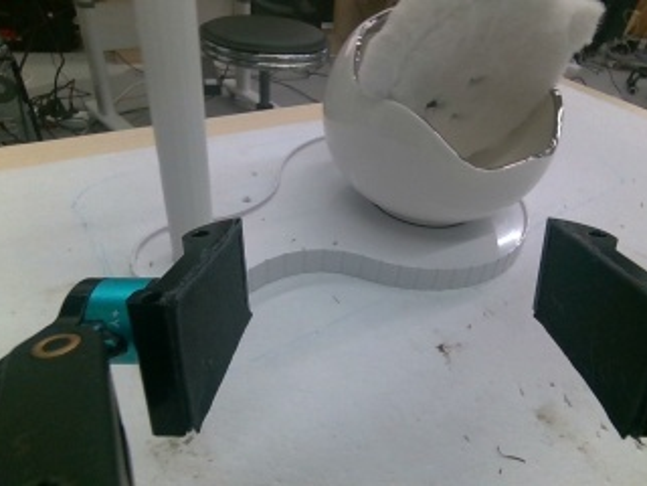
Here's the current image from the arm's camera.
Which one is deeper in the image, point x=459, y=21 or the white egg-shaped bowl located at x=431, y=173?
white egg-shaped bowl located at x=431, y=173

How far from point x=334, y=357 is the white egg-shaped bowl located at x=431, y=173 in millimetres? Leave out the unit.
99

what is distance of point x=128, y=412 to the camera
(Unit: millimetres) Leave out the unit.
173

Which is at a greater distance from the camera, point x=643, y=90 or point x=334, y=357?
point x=643, y=90

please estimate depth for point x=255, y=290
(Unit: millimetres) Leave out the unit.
228

